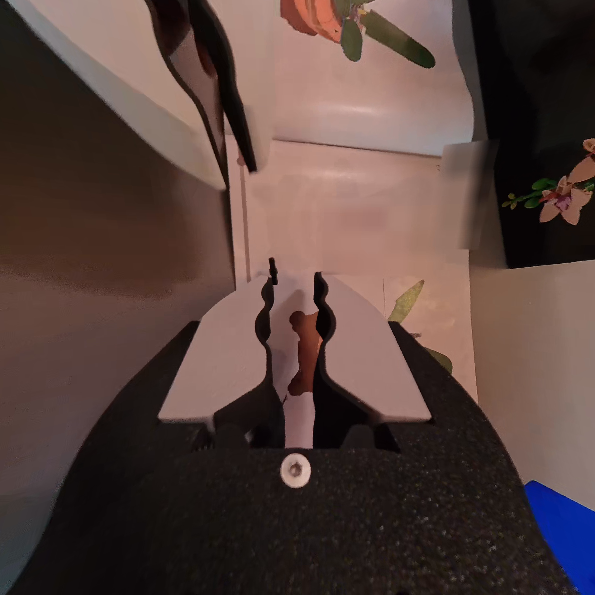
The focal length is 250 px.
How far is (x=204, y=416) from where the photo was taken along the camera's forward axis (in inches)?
2.46

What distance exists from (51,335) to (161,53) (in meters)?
0.127

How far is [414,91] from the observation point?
17.7 cm

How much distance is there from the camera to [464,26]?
0.199 metres

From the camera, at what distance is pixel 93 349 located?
124mm

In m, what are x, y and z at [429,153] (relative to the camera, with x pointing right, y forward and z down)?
(0.096, 0.183, -0.105)

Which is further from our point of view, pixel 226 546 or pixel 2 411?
pixel 2 411

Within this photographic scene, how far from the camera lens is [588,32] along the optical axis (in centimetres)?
14.4

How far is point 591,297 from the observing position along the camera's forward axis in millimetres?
240

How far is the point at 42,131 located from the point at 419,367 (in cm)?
19.2

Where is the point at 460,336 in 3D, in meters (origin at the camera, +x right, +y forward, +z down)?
(0.125, 0.193, 0.030)

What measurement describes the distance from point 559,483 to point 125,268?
0.377 m

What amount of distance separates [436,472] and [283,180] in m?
0.152

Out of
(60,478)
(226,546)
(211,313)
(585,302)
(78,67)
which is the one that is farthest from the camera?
(585,302)

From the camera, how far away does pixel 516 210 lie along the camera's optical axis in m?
0.193

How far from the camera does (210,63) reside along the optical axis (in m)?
0.100

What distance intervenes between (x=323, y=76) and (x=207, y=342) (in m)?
0.180

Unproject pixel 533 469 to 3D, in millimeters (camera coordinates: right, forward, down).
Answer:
(200, 212, 146)

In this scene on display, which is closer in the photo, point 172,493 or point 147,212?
point 172,493

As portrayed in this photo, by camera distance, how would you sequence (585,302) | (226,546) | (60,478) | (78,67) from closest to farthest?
(226,546) < (78,67) < (60,478) < (585,302)

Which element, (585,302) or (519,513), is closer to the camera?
(519,513)

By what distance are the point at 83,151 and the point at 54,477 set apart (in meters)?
0.157

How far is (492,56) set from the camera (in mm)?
191
